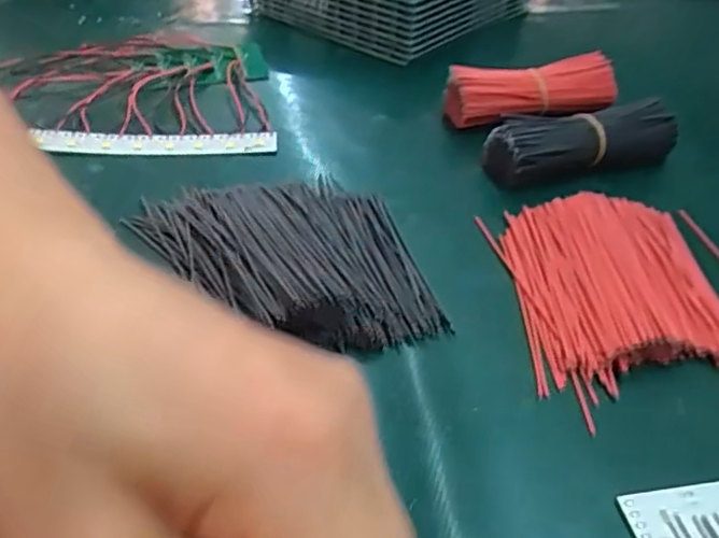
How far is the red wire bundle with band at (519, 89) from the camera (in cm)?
46.9
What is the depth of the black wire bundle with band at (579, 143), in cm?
42.4
